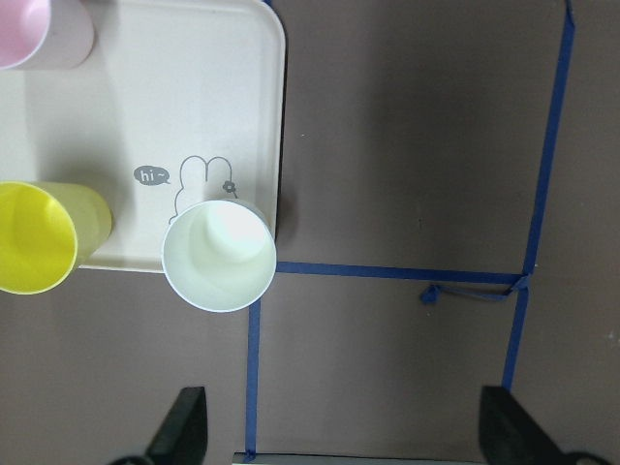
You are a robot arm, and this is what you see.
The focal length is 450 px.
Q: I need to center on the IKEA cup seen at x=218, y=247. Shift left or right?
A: I'd say left.
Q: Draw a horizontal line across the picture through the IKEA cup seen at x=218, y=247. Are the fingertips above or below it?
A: The fingertips appear below the IKEA cup seen at x=218, y=247 in the picture.
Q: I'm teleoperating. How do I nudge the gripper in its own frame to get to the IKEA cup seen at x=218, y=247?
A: Go 9.5 centimetres to the left, 2.1 centimetres up and 22.7 centimetres forward.
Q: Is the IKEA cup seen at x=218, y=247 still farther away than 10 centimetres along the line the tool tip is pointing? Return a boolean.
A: True
